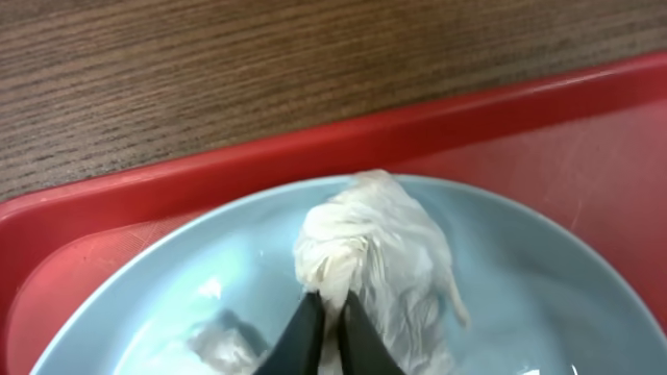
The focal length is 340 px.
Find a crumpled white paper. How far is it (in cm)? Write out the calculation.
Location: (375, 245)
Endpoints: (320, 293), (452, 261)
Size in pixels = √((452 - 320)² + (293 - 261)²) = 136 px
Physical size ≈ 3.9 cm
Distance from the camera = focal length × physical size / size in pixels = 340 × 3.9 / 136 = 9.8 cm
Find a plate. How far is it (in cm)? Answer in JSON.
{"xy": [542, 272], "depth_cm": 10.0}
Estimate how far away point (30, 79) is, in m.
0.10
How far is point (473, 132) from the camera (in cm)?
10.1
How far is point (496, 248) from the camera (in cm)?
10.0
